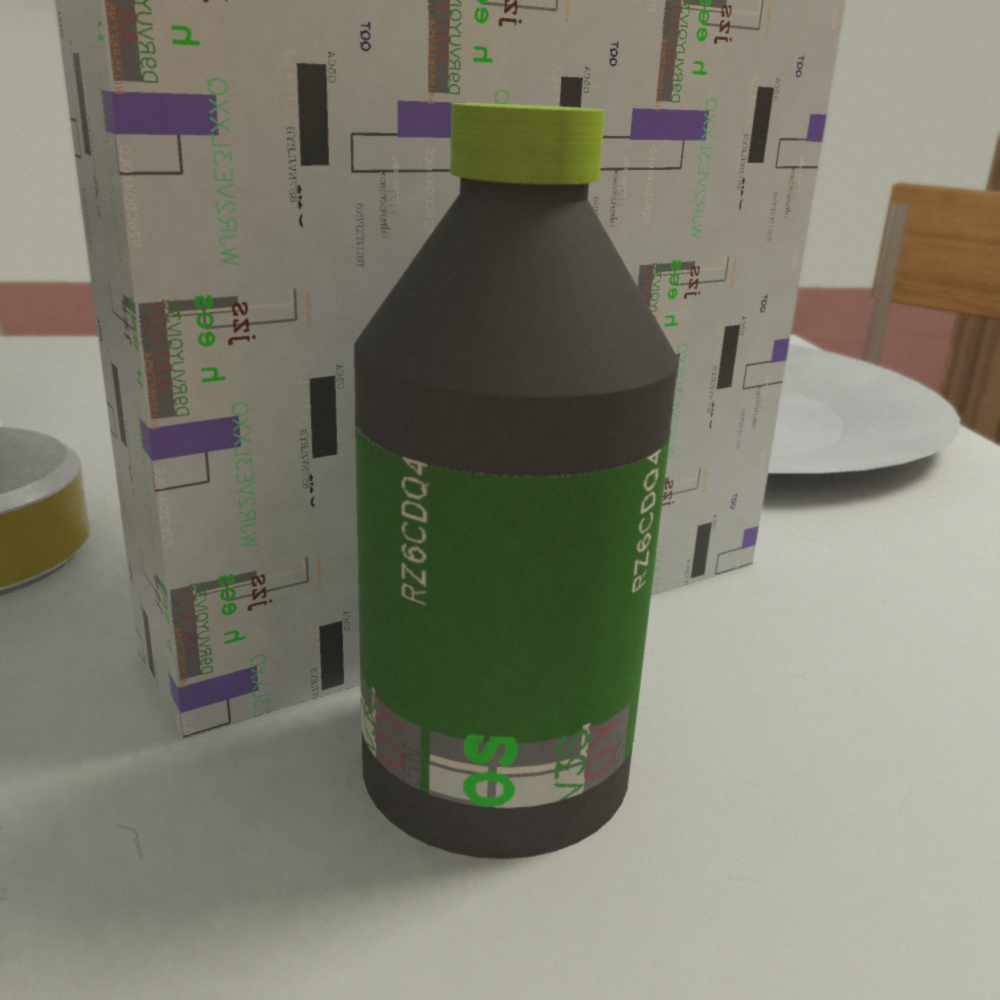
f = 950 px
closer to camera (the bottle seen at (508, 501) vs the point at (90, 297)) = bottle seen at (508, 501)
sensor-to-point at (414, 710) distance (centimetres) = 21
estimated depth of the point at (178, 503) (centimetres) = 23
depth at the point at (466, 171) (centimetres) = 18
